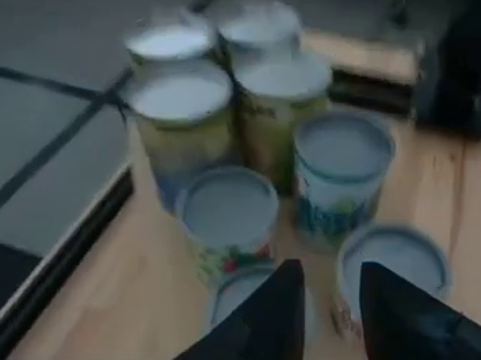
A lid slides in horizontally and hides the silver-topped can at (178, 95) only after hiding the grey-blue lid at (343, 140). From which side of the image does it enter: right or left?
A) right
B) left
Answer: A
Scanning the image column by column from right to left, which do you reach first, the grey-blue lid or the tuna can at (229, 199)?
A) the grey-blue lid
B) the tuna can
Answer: A
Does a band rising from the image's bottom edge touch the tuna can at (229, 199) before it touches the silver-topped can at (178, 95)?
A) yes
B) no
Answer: A
